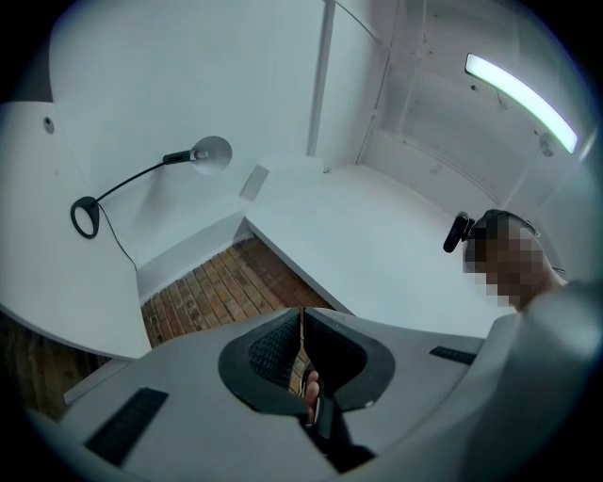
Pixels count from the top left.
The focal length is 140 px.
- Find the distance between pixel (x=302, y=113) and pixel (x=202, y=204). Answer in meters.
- Approximately 0.847 meters
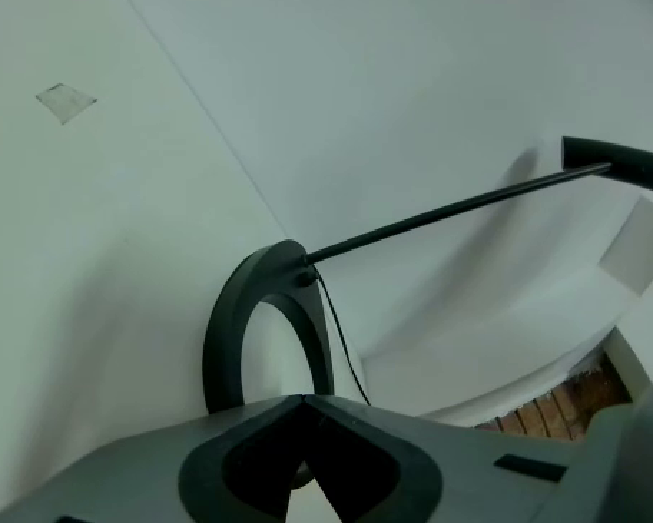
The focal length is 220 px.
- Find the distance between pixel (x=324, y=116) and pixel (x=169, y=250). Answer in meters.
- Approximately 0.187 meters
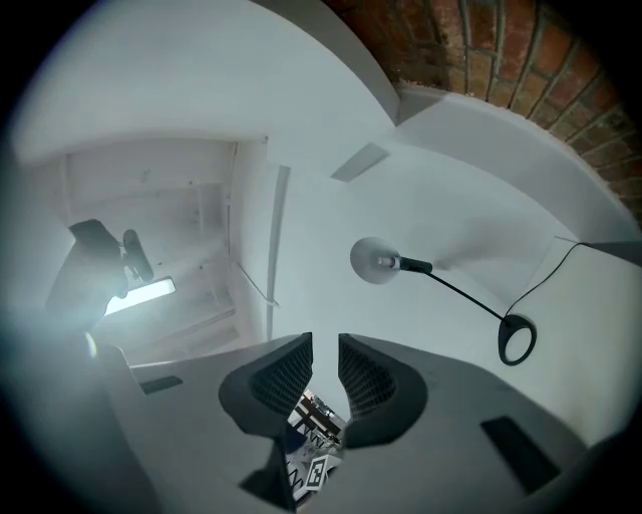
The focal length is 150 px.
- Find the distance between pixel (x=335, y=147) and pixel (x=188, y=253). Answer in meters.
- Approximately 1.945 meters
